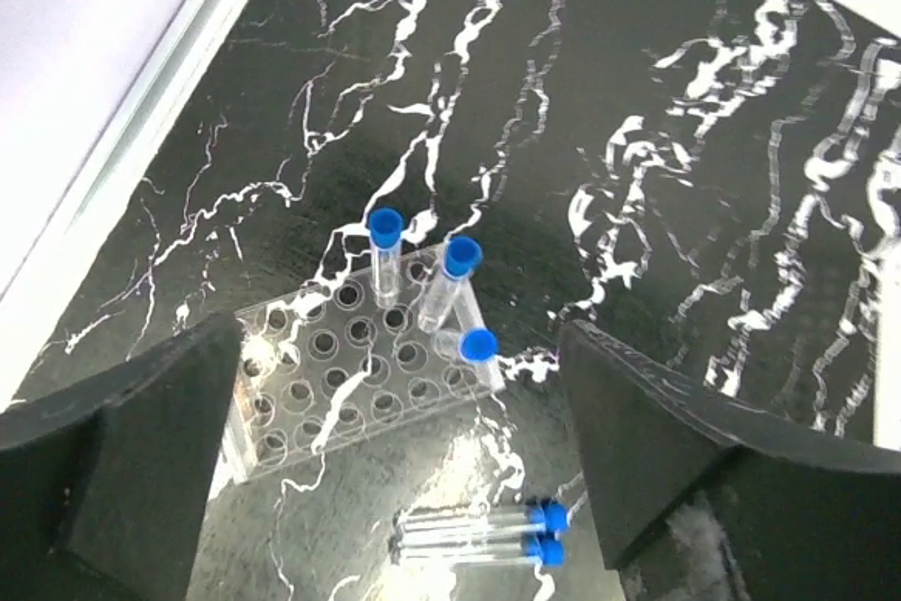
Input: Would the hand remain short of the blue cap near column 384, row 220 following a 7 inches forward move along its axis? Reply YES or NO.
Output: NO
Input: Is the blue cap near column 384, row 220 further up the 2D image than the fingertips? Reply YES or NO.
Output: YES
